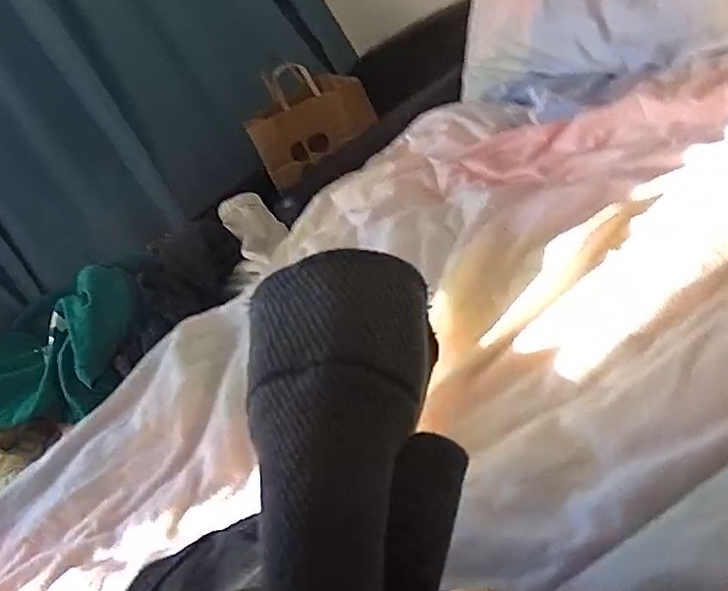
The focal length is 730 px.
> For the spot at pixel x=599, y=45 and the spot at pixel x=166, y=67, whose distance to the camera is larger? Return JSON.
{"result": "spot at pixel x=166, y=67"}
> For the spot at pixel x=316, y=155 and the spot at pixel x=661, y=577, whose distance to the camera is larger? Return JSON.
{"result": "spot at pixel x=316, y=155"}
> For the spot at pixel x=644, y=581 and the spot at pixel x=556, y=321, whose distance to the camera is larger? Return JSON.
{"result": "spot at pixel x=556, y=321"}
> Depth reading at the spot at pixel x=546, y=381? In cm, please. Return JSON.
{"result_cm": 34.9}
